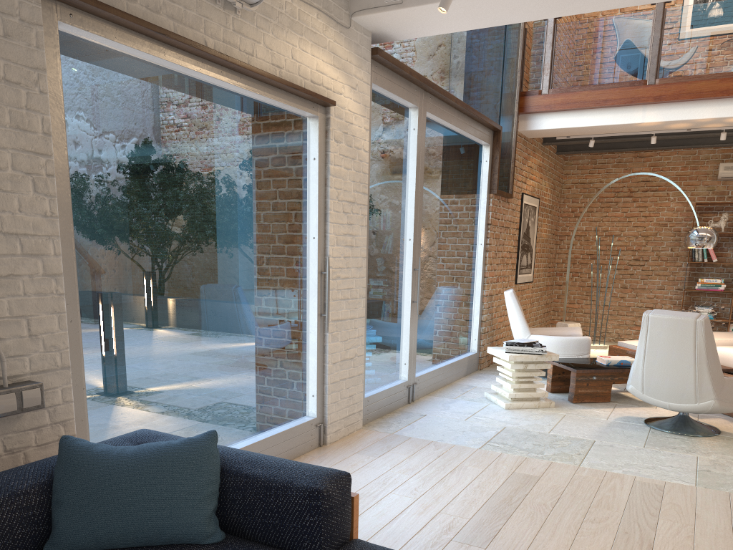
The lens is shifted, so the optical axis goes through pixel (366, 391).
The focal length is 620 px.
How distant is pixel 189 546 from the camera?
2038mm

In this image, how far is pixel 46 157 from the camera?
237 centimetres

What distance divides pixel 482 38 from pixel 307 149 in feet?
13.3

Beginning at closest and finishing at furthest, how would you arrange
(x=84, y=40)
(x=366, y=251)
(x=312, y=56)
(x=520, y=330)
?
(x=84, y=40), (x=312, y=56), (x=366, y=251), (x=520, y=330)

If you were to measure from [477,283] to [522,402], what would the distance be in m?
2.06

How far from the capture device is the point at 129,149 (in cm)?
281

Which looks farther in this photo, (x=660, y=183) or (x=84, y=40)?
(x=660, y=183)

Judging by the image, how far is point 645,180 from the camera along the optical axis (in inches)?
381

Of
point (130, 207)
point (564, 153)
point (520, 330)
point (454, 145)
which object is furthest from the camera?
point (564, 153)

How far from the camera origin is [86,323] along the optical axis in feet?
8.94

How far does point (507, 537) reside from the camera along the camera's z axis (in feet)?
10.2

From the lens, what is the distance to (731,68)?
6544mm

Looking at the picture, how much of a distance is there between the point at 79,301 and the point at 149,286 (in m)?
0.45

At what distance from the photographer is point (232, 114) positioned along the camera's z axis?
336 cm

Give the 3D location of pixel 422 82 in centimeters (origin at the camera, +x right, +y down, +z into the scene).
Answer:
(45, -250, 505)

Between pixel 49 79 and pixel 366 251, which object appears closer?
pixel 49 79

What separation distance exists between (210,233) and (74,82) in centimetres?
96

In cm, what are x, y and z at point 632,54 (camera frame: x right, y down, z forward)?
(296, -374, 694)

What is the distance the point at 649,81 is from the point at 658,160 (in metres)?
2.98

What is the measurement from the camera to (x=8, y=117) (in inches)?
87.5

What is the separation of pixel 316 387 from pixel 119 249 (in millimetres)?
1818

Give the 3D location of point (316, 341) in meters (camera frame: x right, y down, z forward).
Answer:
(-0.34, -0.34, 4.29)

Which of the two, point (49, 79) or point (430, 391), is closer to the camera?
point (49, 79)
